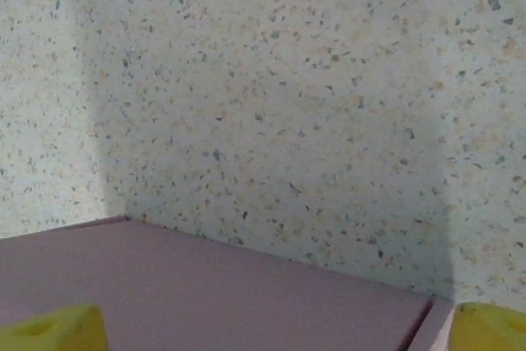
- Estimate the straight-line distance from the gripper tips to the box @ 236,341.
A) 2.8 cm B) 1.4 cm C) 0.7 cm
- A
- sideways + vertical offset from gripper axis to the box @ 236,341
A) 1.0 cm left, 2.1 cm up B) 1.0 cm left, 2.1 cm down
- B
